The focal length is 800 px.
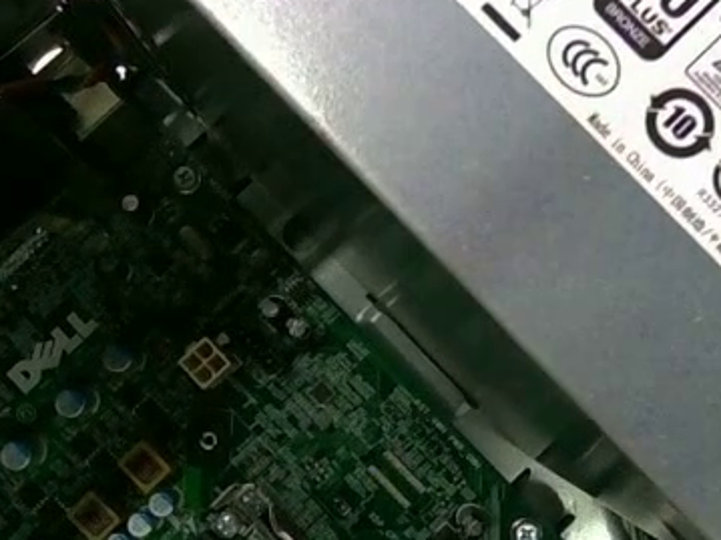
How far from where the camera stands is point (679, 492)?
0.235ft

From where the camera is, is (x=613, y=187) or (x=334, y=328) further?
(x=334, y=328)

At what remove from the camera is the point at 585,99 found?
3.01 inches

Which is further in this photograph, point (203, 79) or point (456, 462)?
point (456, 462)

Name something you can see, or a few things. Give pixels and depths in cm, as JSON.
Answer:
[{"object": "grey power supply", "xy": [591, 129], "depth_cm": 7.6}]

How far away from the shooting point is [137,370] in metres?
0.217

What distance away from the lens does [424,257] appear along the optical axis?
0.265 ft

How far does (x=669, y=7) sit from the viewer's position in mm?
77

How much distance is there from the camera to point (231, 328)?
0.217 m

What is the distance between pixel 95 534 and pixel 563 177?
17.5 cm

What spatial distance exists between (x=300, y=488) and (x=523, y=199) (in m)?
0.154

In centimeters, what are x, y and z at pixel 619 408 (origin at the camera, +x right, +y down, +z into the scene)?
(2.4, 1.3, 7.3)

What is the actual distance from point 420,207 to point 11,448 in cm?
16.9

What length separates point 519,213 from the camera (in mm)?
75

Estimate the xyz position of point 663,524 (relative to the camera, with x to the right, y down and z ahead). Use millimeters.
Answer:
(35, 30, 88)

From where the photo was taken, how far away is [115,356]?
0.210 m

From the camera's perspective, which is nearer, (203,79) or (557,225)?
(557,225)

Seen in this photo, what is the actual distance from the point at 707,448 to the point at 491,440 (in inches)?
5.67
